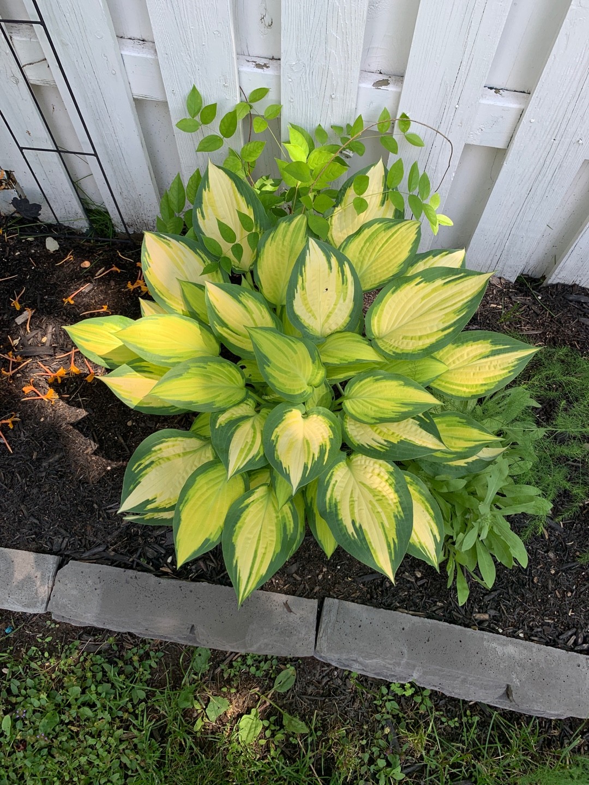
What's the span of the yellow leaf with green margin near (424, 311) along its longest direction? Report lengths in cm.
A ruler laid along the yellow leaf with green margin near (424, 311) would read about 19.9 cm.
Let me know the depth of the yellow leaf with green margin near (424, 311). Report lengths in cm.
The yellow leaf with green margin near (424, 311) lies at roughly 90.6 cm from the camera.
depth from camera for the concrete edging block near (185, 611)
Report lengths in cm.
From the viewpoint of this photo, the concrete edging block near (185, 611) is 106.0 cm away.
